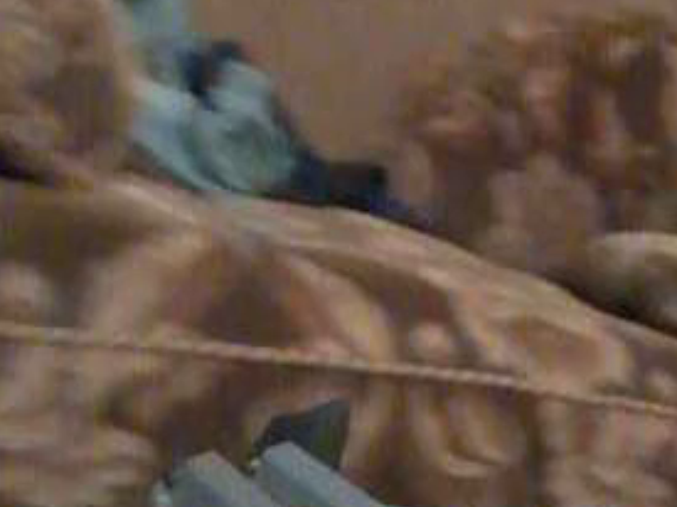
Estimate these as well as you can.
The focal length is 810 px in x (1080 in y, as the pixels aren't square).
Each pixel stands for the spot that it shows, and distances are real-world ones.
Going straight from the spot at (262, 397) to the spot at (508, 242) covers 83.5cm.
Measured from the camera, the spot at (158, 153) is 119.7cm away.
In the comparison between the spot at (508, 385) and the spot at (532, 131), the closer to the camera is the spot at (508, 385).
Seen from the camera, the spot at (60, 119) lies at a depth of 83.1cm.
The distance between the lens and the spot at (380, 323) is 84.5cm.
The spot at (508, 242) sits 151.5cm from the camera.
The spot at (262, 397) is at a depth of 78.8cm.
